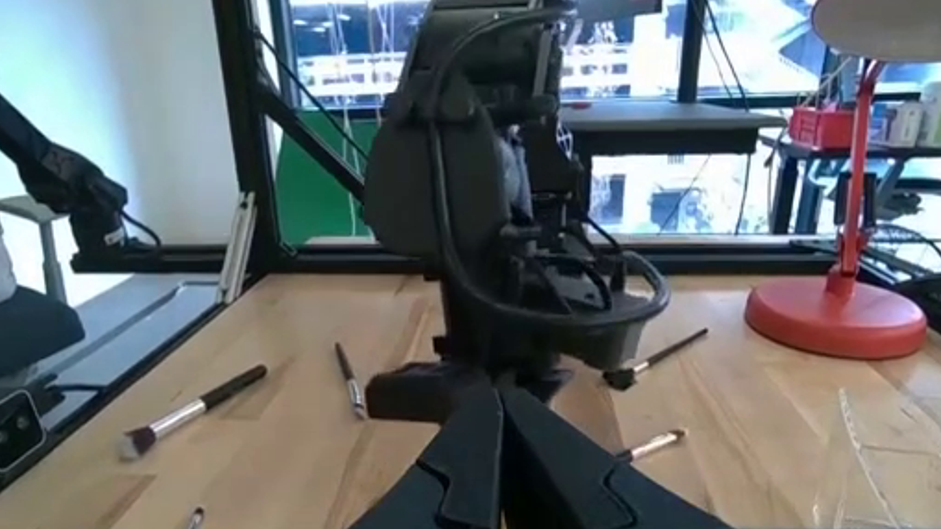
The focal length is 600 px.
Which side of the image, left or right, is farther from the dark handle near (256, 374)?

Right

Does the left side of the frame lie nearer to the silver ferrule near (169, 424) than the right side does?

Yes

